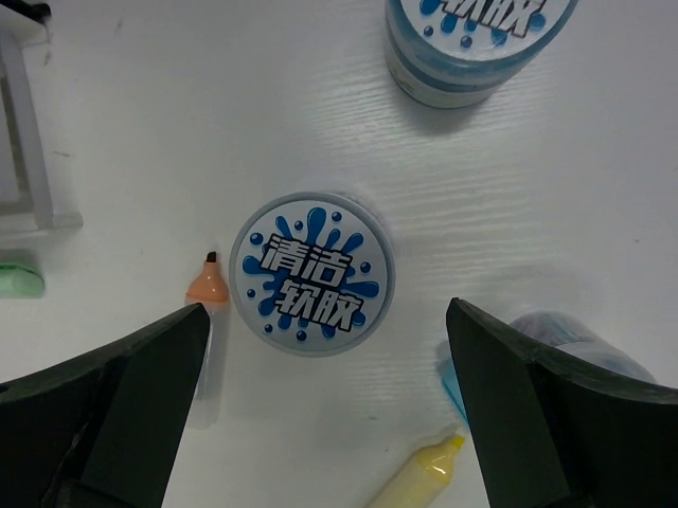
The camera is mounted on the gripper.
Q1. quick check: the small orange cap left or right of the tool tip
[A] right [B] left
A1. B

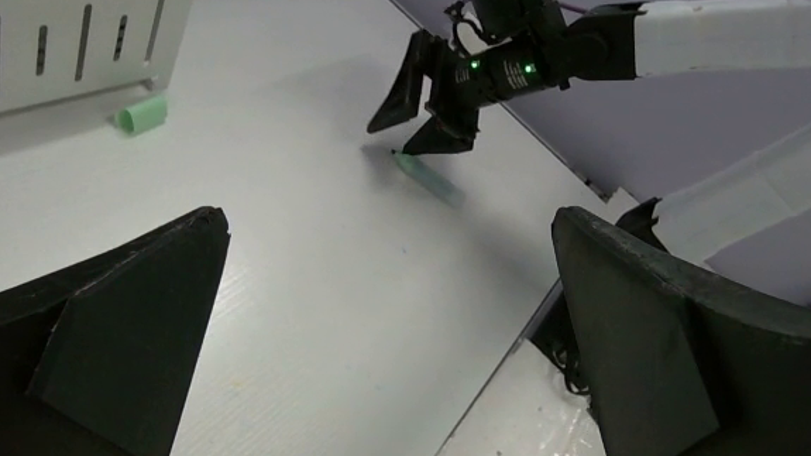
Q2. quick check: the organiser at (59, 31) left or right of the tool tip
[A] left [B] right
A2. A

